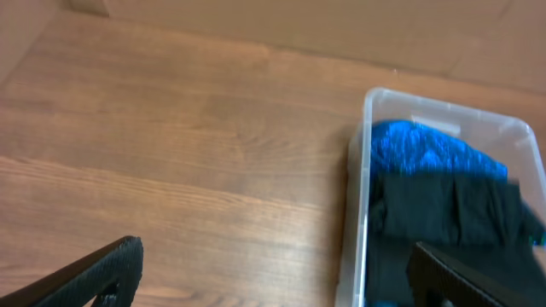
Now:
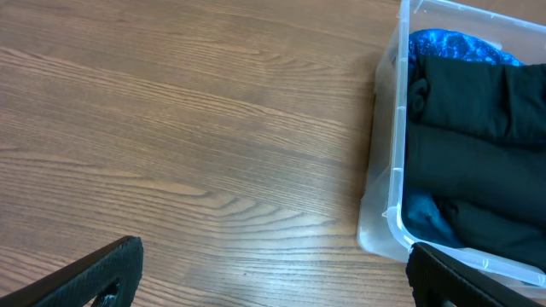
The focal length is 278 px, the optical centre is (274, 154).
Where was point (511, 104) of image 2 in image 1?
[460, 217]
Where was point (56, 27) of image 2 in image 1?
[40, 125]
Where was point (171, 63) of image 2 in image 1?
[154, 156]
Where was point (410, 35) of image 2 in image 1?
[374, 132]
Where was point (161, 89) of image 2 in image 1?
[145, 186]
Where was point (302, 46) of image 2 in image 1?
[278, 124]
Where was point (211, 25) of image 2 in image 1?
[189, 108]
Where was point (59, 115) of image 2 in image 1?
[49, 224]
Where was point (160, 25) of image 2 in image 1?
[141, 113]
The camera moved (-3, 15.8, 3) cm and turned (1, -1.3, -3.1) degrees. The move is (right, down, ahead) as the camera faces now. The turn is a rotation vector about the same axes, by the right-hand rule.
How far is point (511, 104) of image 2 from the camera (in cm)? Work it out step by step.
Same point in image 1: (460, 217)
Lens distortion: small
Corrected for the turn = (460, 217) rotated by (-1, 1.3, 3.1) degrees = (466, 234)
Shift in y = 234 - 104 = 130 px
Pixels from centre = 234 - 154 = 80 px
Depth = (focal length * move down - pixels from centre * move ahead) / shift = (278 * 15.8 - 80 * 3) / 130 = (4392.4 - 240) / 130 = 4152.4 / 130 = 31.9 cm
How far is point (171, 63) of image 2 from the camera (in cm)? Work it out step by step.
Same point in image 1: (154, 156)
Lens distortion: small
Corrected for the turn = (154, 156) rotated by (-1, 1.3, 3.1) degrees = (161, 155)
Shift in y = 155 - 63 = 92 px
Pixels from centre = 155 - 154 = 1 px
Depth = (focal length * move down - pixels from centre * move ahead) / shift = (278 * 15.8 - 1 * 3) / 92 = (4392.4 - 3) / 92 = 4389.4 / 92 = 47.7 cm
